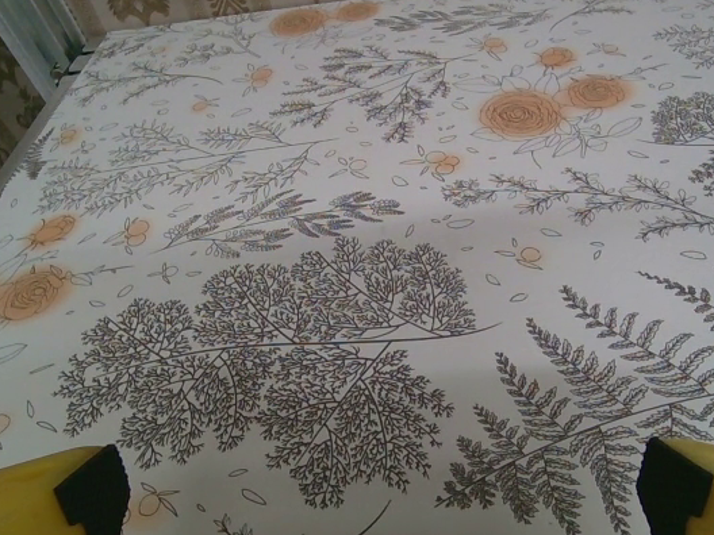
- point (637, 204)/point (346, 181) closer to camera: point (637, 204)
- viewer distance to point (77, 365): 8.0 inches
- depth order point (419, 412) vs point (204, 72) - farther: point (204, 72)
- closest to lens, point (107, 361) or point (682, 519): point (682, 519)
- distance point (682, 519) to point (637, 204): 6.3 inches
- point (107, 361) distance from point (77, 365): 0.5 inches
